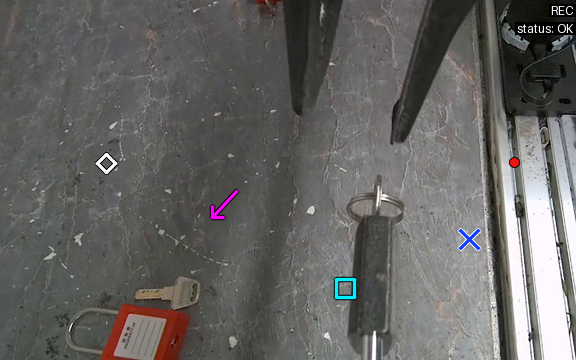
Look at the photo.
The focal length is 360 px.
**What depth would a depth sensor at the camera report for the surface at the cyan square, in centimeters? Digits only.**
28.3

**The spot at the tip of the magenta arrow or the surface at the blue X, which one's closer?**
surface at the blue X

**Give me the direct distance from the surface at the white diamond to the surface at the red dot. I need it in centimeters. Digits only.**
38.4

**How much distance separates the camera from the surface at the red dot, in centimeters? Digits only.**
29.5

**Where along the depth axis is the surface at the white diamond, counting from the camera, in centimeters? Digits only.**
39.7

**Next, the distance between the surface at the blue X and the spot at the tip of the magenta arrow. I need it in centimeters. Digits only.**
22.1

